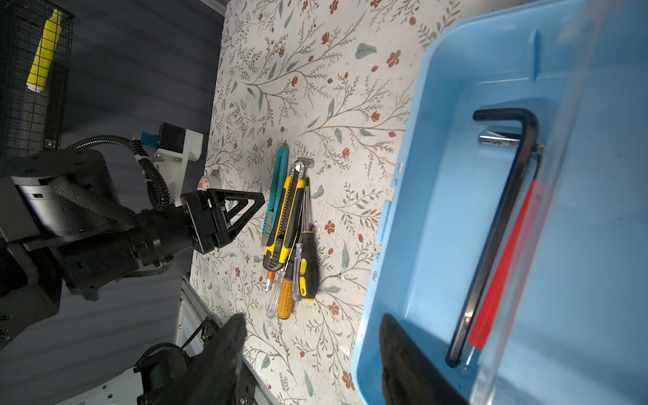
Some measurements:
### The floral table at (x=316, y=70) is how far from the camera? A rough figure will do. Write numbers in words.
Three hundred forty-three millimetres

### what is distance of the teal utility knife at (x=277, y=182) to the camera
A rough figure will do. Write numbers in words.
Three hundred seventy-five millimetres

### Find the depth of the spot at pixel (x=501, y=390). A rough figure will do. Write numbers in words.
One hundred seventy-four millimetres

### Give an estimate of the distance between the spot at pixel (x=501, y=390) and the spot at pixel (x=199, y=200). A rough figure will do. Write numbers in words.
Three hundred seventeen millimetres

### What's the distance to the spot at pixel (x=269, y=390) from the camera position? A rough figure will do. Write numbers in words.
Three hundred sixty-eight millimetres

### Estimate, in the real 3D scene, the distance from the spot at pixel (x=269, y=390) to the black hex key at (x=500, y=217). A rough figure will do. Write numbers in words.
Four hundred one millimetres

### From the camera's point of view, how much farther is the spot at pixel (x=199, y=200) than the spot at pixel (x=559, y=375)? A rough figure will do. Write numbers in words.
One hundred six millimetres

